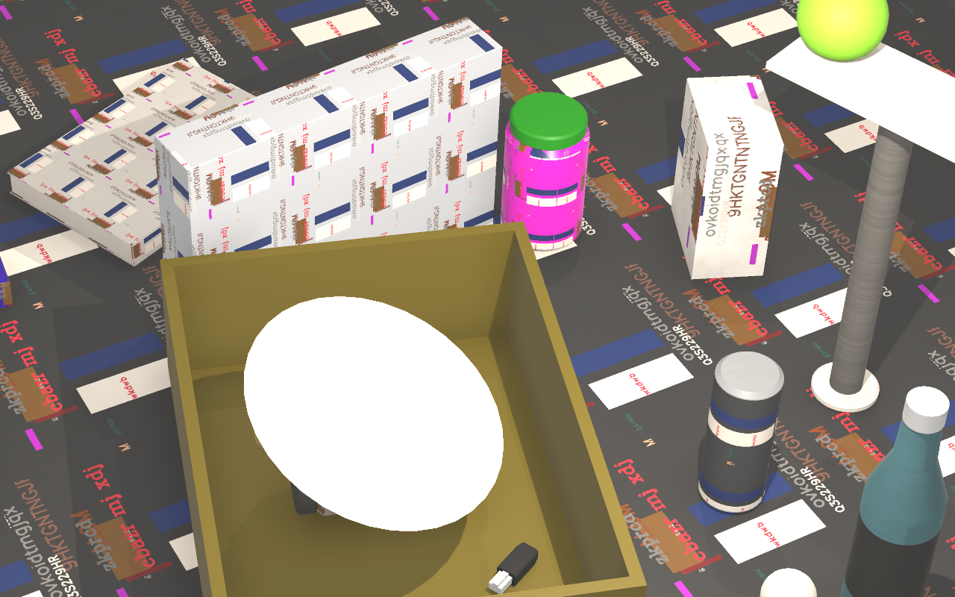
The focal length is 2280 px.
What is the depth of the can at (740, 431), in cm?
174.4
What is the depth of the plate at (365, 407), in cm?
170.8
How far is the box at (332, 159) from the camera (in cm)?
201.2
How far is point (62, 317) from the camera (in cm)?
195.2
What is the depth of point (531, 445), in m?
1.855
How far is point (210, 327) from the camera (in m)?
1.878
